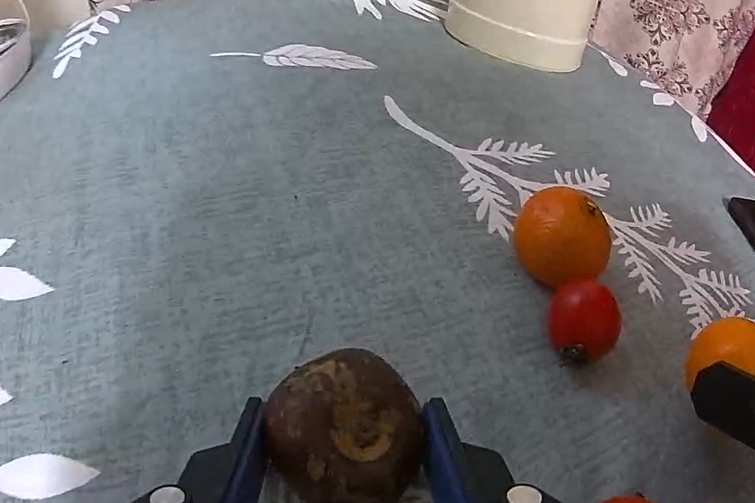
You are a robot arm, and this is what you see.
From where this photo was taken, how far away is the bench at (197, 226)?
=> Looking through the camera, the bench is about 179mm away.
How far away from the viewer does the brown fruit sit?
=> The camera depth at the brown fruit is 103mm.
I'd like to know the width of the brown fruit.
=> The brown fruit measures 38mm across.
